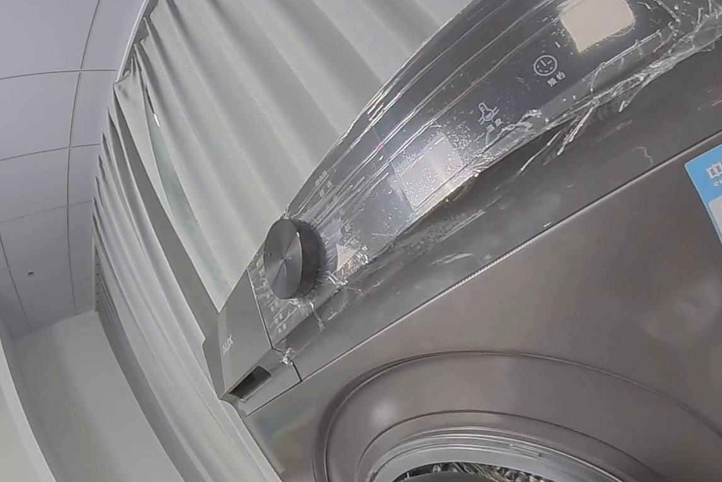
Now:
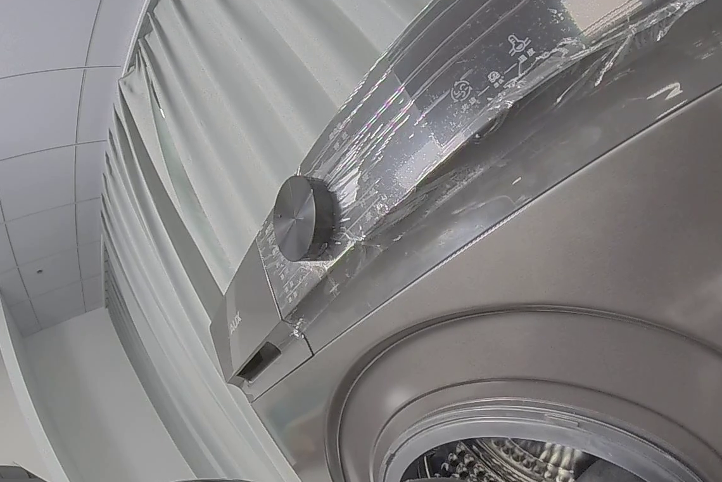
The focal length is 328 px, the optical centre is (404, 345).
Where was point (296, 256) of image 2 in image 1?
[284, 294]
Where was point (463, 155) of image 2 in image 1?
[435, 216]
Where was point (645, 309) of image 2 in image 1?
[598, 357]
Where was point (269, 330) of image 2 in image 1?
[260, 355]
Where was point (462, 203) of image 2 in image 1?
[434, 258]
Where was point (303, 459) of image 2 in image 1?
[293, 472]
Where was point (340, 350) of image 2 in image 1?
[326, 379]
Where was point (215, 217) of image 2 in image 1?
[208, 228]
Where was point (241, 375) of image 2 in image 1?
[233, 393]
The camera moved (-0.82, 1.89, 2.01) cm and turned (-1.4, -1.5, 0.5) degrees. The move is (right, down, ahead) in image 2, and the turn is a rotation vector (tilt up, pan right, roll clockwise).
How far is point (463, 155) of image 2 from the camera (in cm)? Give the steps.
Same point in image 1: (435, 216)
Lens distortion: too large to triangulate
Depth by eye ≈ 14.3 cm
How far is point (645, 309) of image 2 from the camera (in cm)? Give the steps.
Same point in image 1: (598, 357)
Lens distortion: too large to triangulate
Depth by eye ≈ 13.2 cm
